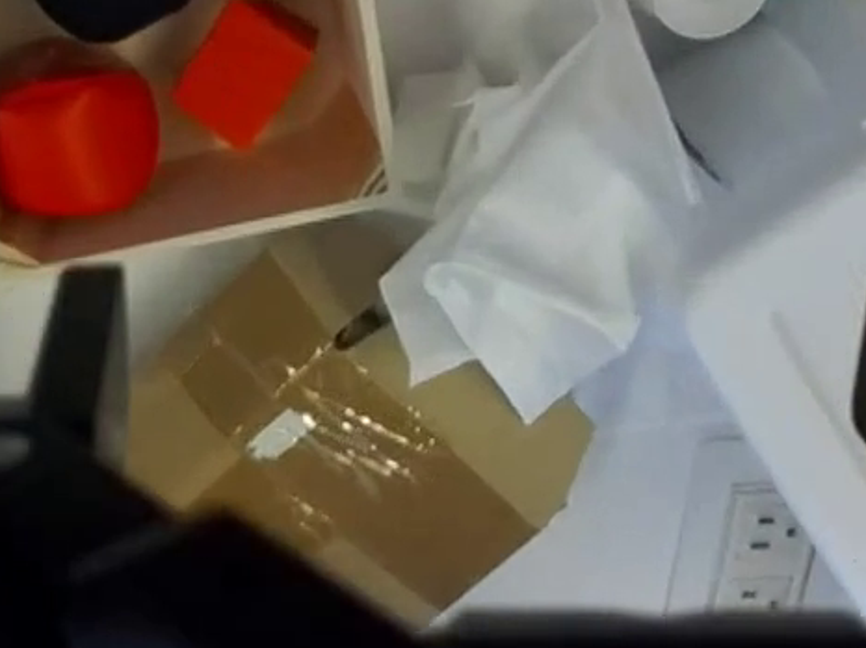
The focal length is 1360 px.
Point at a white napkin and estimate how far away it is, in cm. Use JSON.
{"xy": [513, 283], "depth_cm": 41.6}
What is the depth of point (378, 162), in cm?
41.1
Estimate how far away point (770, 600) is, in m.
0.58
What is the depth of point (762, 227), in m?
0.40
